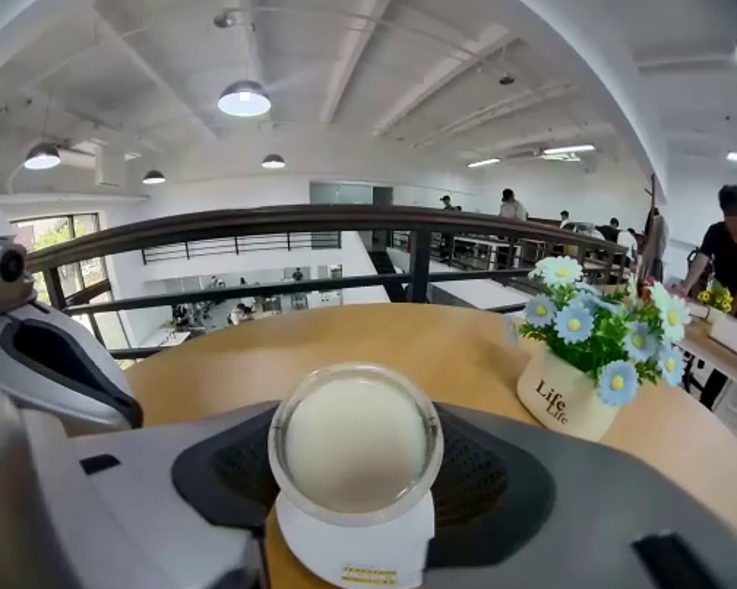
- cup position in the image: x=354, y=443
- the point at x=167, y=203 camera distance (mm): 4363
